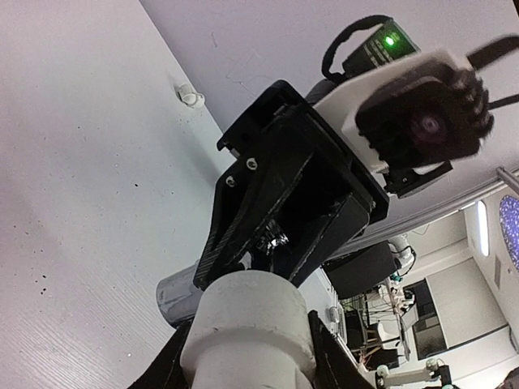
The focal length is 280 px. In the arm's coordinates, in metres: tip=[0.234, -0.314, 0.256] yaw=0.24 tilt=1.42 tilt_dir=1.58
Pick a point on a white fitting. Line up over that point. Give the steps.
White fitting: pixel (249, 340)
Where the gripper would land: (44, 348)
Gap right in the picture ≈ -0.018 m, ignoring height (the point only appears right of the landing spot because of the viewpoint)
Gap up in the picture ≈ -0.012 m, ignoring height (the point only appears above the landing spot because of the viewpoint)
Picture right, in the arm's axes = (cos(yaw), sin(yaw)) = (cos(0.24), sin(0.24)) = (0.971, 0.238)
Picture up, in the arm's axes = (-sin(yaw), cos(yaw)) = (-0.238, 0.971)
Move = gap right × picture right + gap up × picture up = -0.018 × (0.971, 0.238) + (-0.012) × (-0.238, 0.971) = (-0.015, -0.016) m
Goal = tip + move = (0.234, -0.314) + (-0.015, -0.016) = (0.219, -0.330) m
Distance to move = √((-0.015)² + (-0.016)²) = 0.022 m
Lined up to begin with (within 0.02 m)? 0.022 ≥ 0.02, so no
